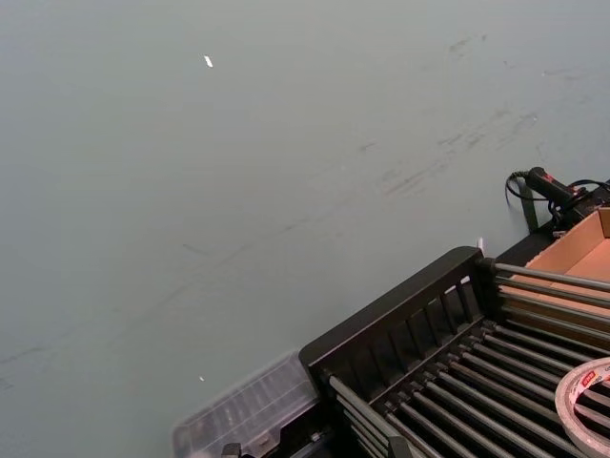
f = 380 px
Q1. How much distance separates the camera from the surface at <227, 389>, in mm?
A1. About 435 mm.

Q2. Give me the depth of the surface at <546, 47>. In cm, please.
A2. It's roughly 53.6 cm from the lens.

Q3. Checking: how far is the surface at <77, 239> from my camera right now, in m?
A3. About 0.358 m.

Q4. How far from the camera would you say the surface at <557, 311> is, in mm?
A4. 346 mm from the camera.

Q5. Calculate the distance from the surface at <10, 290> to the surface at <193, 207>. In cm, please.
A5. Looks like 18.2 cm.

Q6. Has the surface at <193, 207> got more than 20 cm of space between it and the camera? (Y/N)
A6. Y

